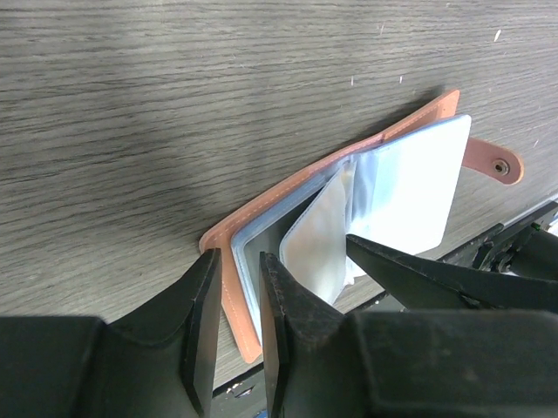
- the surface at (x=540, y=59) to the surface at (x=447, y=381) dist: 31.4cm.
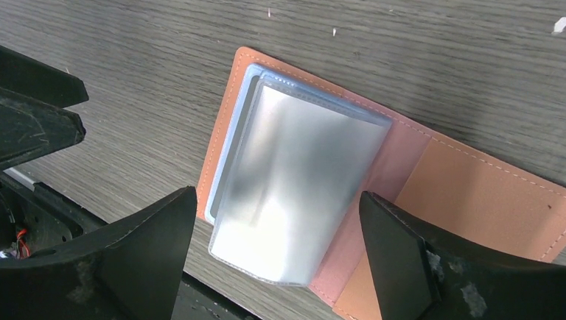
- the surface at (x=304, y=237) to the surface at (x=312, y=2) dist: 10.6cm.
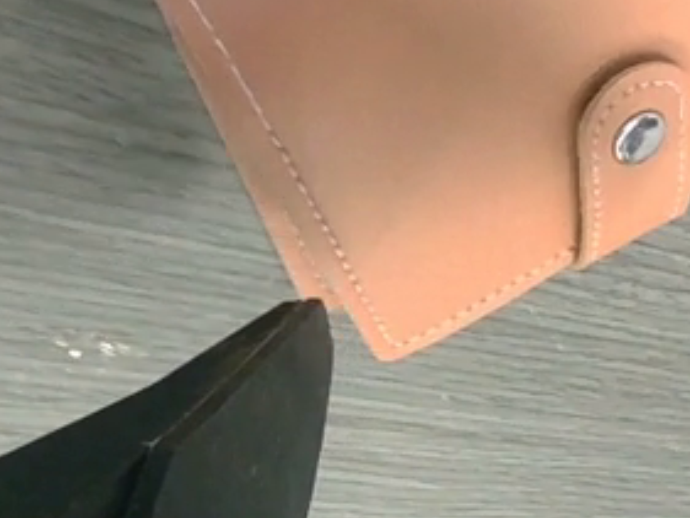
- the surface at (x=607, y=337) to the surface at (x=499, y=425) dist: 3.0cm.
